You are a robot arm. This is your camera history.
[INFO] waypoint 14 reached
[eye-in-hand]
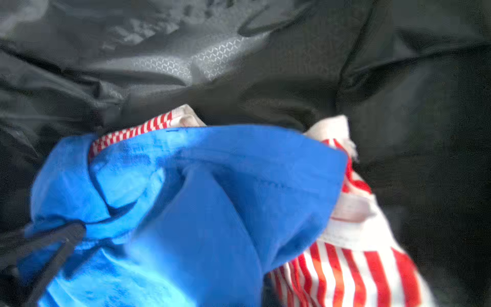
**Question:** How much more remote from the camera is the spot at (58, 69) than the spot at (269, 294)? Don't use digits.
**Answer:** one hundred seven millimetres

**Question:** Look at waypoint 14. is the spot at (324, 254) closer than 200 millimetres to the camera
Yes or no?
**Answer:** yes

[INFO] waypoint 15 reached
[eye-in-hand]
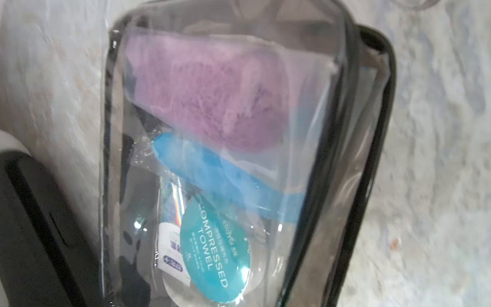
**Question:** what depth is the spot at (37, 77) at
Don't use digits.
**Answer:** two hundred ninety-one millimetres

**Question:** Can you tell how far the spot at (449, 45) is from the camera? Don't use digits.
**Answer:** one hundred two millimetres

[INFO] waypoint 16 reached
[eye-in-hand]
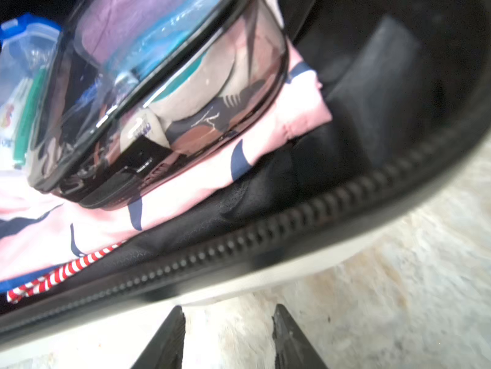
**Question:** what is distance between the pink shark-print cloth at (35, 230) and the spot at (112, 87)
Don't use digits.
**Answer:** one hundred four millimetres

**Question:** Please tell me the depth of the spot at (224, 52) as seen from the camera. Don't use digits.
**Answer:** eighty-eight millimetres

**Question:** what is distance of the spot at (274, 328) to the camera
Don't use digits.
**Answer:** eighty-eight millimetres

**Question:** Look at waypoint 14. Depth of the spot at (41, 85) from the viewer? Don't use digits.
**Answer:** one hundred seventy-one millimetres

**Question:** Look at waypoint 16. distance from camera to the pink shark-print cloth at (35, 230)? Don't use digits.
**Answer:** one hundred eighteen millimetres

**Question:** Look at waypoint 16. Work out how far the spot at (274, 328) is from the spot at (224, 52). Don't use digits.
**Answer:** one hundred ten millimetres

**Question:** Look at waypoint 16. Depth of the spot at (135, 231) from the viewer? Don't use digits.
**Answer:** one hundred fourteen millimetres

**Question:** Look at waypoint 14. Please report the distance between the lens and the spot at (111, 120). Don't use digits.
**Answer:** two hundred eleven millimetres

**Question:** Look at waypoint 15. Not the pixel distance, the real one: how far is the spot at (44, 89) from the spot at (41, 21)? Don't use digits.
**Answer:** sixty-two millimetres

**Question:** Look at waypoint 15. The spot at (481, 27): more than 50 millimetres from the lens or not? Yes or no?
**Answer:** yes

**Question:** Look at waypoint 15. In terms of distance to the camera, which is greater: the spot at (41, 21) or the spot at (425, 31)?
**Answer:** the spot at (41, 21)

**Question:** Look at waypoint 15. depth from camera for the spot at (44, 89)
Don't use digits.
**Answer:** two hundred eighty-five millimetres

